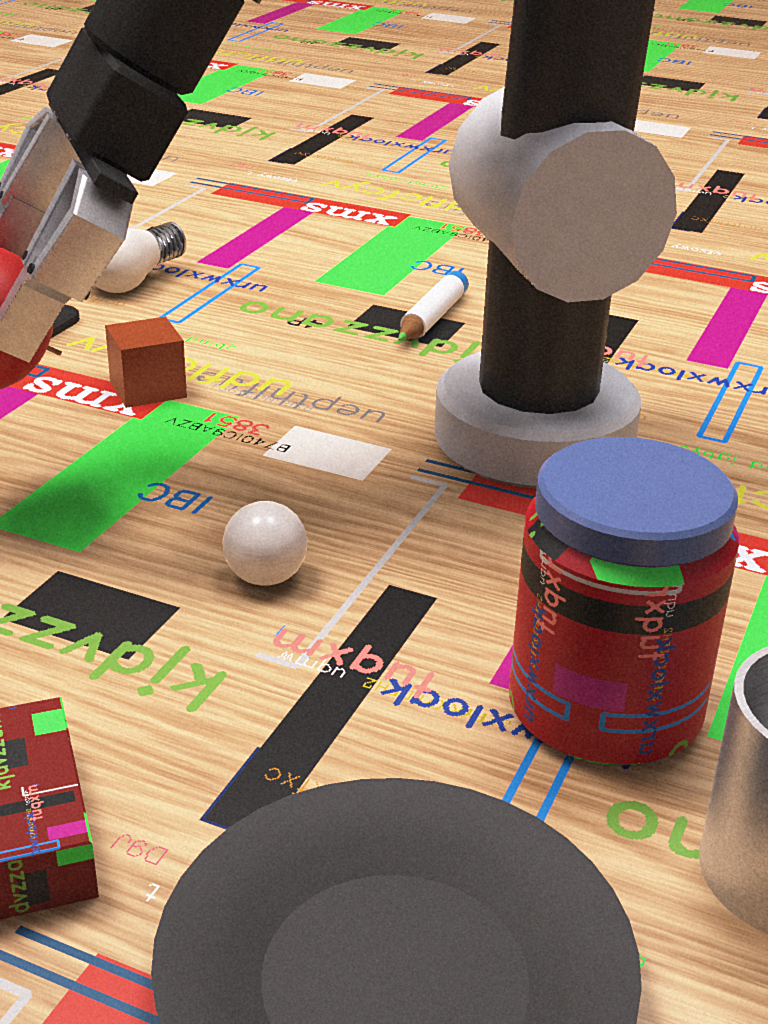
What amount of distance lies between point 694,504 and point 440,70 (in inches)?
43.74

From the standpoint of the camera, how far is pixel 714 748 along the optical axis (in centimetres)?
54.9

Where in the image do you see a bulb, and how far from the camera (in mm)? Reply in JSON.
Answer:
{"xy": [141, 256], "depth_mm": 916}

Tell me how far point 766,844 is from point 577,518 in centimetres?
12.9

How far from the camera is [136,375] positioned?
78.2 centimetres

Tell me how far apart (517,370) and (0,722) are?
0.335m

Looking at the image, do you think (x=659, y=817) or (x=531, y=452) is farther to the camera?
(x=531, y=452)

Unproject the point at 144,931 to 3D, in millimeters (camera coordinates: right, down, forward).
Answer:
(-82, 144, 462)

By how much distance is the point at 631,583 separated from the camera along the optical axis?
1.596ft

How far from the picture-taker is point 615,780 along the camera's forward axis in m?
0.532

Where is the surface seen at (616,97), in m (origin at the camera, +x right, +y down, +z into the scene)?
(0.111, -0.197, 0.639)

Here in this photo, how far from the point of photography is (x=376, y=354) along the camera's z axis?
86.1cm

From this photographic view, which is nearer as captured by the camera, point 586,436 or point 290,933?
point 290,933

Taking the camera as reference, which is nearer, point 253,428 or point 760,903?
point 760,903

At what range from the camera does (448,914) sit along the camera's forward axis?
467 mm

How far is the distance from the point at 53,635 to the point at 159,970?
212 mm

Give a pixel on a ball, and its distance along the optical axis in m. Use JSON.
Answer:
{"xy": [264, 543], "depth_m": 0.614}

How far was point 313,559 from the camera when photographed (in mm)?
659

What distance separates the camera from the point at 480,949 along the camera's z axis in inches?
17.87
